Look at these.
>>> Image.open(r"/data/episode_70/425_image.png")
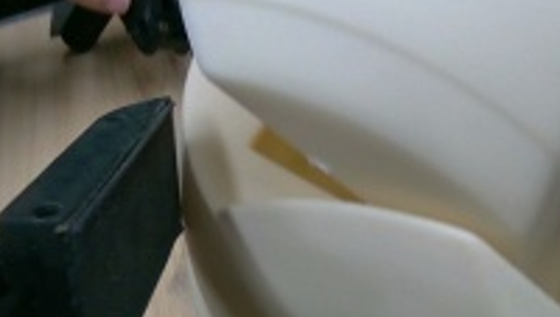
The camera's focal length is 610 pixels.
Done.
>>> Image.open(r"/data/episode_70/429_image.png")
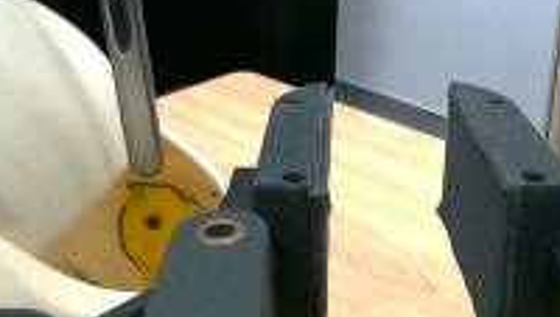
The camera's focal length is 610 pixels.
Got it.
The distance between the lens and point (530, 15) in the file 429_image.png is 148 cm.
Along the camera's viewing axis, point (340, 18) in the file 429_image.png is 191 cm out.
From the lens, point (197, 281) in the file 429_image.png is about 6 cm away.
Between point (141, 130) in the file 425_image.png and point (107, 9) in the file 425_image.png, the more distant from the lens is point (107, 9) in the file 425_image.png.
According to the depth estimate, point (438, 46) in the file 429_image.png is 170 cm from the camera.
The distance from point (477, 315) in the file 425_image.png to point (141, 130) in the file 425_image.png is 5 cm.
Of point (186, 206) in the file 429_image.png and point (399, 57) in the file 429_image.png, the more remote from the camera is point (399, 57) in the file 429_image.png.
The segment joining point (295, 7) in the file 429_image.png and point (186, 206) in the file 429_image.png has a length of 145 cm.
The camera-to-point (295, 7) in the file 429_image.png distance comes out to 167 cm.
